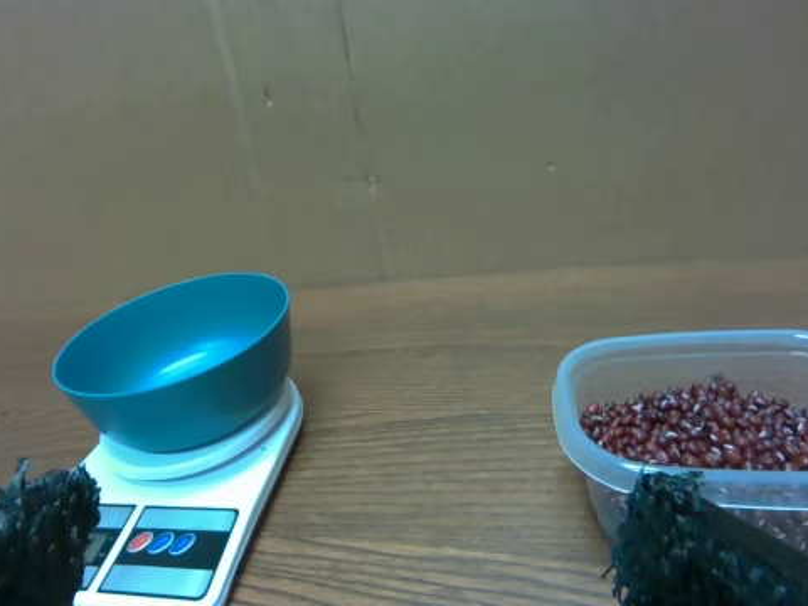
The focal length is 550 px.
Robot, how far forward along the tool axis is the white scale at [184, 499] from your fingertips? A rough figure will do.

19cm

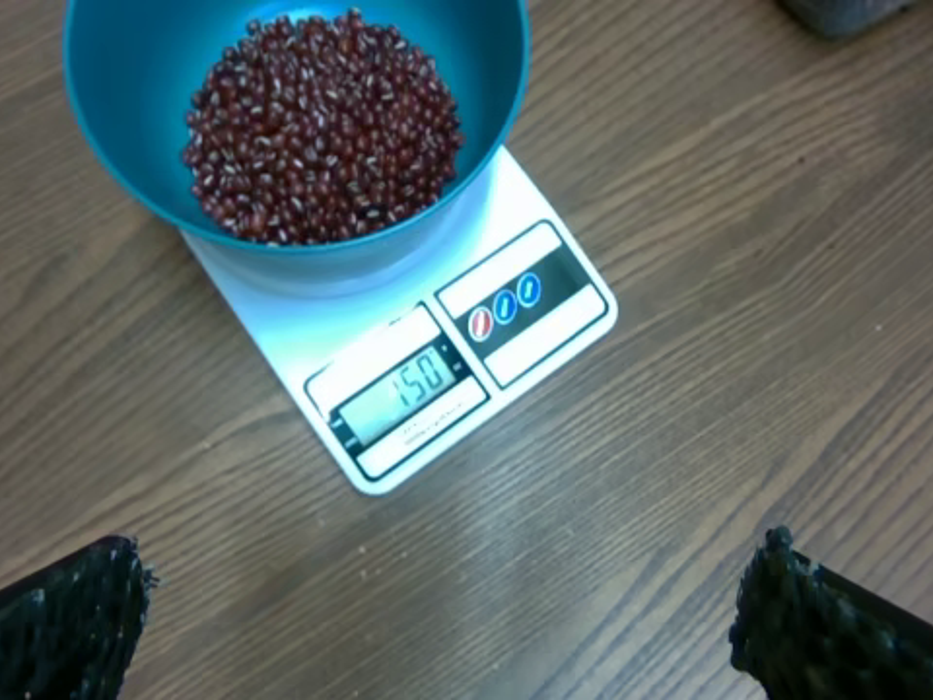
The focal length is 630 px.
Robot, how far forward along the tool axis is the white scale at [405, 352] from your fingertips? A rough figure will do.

19cm

